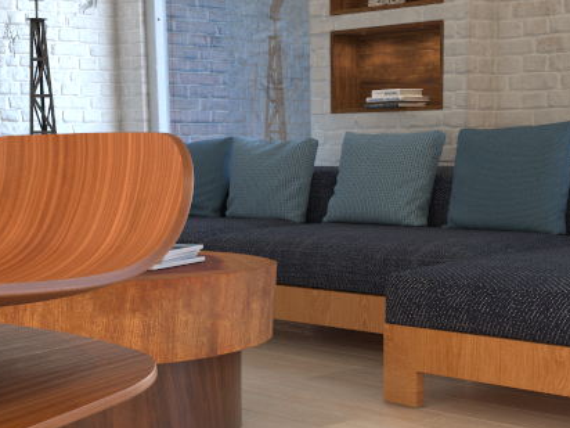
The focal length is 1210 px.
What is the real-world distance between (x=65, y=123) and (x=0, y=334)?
6220 millimetres

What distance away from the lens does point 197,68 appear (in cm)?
691

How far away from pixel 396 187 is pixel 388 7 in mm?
995

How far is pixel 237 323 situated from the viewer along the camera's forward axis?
3.02 m

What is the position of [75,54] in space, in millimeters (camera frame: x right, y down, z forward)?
(-1187, -887, 7105)

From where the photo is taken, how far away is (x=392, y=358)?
11.5 ft

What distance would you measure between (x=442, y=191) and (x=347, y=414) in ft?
5.65

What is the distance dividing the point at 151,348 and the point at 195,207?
9.80ft

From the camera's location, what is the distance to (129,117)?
23.8ft

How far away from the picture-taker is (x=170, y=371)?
116 inches

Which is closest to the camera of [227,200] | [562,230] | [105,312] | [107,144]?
[107,144]

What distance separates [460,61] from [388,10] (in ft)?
1.56

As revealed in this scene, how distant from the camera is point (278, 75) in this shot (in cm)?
642

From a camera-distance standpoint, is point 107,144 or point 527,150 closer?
point 107,144

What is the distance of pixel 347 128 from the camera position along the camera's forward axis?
569 centimetres

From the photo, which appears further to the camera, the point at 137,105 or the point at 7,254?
the point at 137,105

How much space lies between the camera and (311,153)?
5441mm

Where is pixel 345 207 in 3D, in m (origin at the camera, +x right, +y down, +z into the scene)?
(0.25, -0.02, 5.05)

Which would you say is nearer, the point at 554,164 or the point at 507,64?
the point at 554,164

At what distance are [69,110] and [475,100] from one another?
2779mm

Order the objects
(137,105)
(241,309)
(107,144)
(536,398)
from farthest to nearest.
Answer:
(137,105)
(536,398)
(241,309)
(107,144)

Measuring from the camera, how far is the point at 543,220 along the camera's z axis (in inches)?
171

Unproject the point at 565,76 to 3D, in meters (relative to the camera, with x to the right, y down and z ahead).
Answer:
(1.15, -0.55, 5.00)
